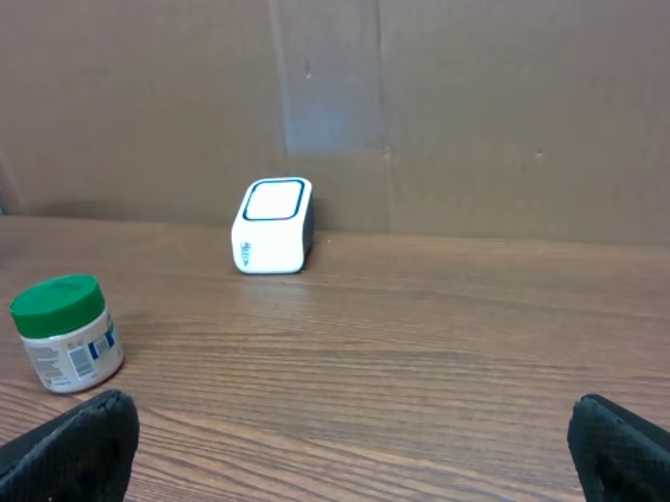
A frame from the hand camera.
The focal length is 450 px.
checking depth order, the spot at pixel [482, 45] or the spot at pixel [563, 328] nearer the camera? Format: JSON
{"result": "spot at pixel [563, 328]"}
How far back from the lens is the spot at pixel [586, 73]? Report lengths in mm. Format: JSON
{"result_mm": 497}
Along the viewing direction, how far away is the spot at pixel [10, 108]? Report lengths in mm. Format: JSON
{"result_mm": 821}
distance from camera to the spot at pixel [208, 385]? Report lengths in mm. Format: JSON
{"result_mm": 397}
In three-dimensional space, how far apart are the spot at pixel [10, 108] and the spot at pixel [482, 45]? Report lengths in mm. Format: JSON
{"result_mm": 805}
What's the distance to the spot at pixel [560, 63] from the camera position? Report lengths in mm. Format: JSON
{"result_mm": 502}
